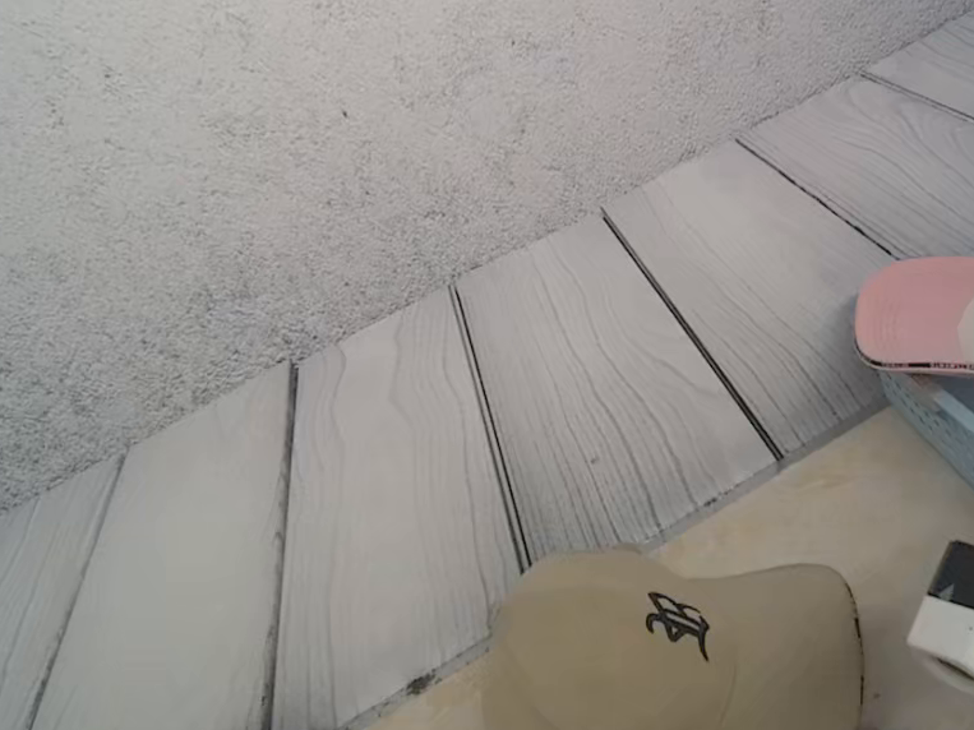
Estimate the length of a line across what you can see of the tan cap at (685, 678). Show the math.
True size ≈ 21.3 cm
Edges: (486, 726), (860, 637)
Size in pixels = √((860 - 486)² + (726 - 637)²) = 384 px
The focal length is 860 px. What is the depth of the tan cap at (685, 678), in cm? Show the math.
Depth = focal length × true size / size in pixels = 860 × 21.3 / 384 = 47.7 cm
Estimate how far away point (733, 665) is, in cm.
48.9
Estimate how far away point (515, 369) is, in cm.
62.3
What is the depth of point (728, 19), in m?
0.639
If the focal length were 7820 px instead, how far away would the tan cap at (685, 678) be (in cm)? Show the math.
Depth = focal length × true size / size in pixels = 7820 × 21.3 / 384 = 433.8 cm
